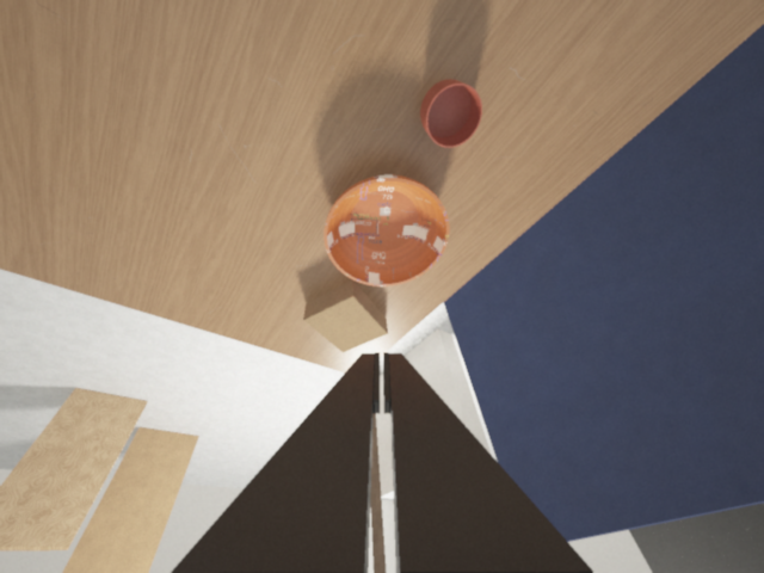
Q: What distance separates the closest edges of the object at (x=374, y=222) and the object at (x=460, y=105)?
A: 0.032 meters
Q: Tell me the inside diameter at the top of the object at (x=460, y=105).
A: 0.041 meters
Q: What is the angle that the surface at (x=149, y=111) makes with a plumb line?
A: 90 degrees
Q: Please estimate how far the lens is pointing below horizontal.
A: 48 degrees
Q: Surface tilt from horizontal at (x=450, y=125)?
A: 1 degree
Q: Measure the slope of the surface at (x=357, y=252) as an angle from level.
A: 43 degrees
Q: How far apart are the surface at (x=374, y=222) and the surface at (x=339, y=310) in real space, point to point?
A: 0.115 meters
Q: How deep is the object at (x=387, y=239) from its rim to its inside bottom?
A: 0.033 meters
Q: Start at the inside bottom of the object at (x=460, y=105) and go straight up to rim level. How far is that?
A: 0.024 meters
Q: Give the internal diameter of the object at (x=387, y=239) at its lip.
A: 0.114 meters
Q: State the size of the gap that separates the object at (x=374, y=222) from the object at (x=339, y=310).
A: 0.027 meters
